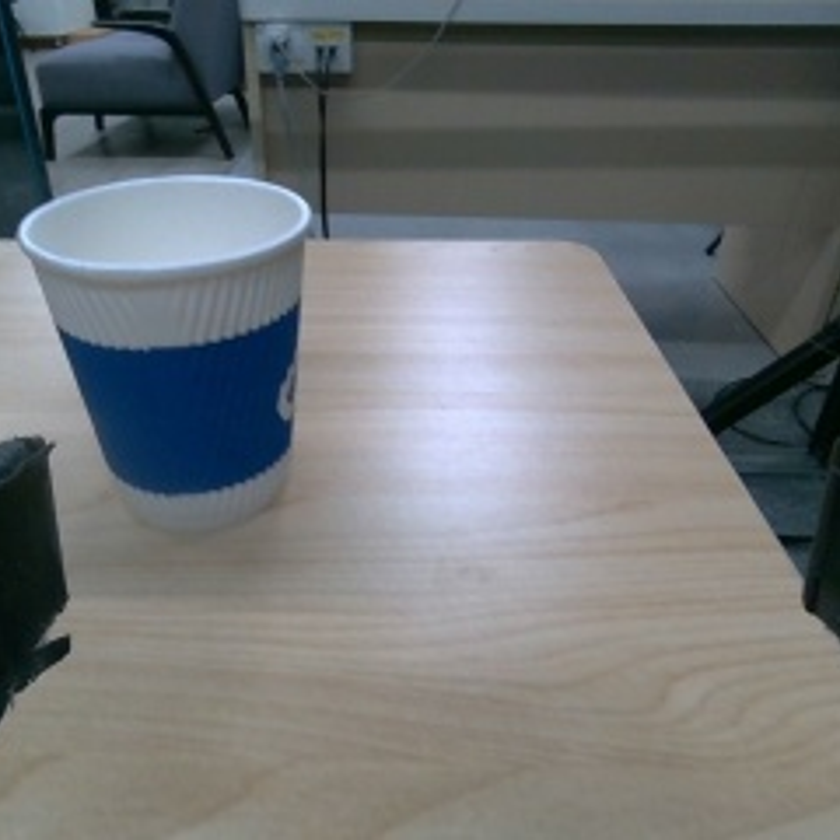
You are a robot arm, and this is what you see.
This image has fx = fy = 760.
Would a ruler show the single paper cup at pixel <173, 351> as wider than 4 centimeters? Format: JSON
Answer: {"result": true}
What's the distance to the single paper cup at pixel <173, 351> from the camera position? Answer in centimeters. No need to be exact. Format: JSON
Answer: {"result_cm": 19}
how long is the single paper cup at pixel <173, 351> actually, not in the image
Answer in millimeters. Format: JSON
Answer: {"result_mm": 110}
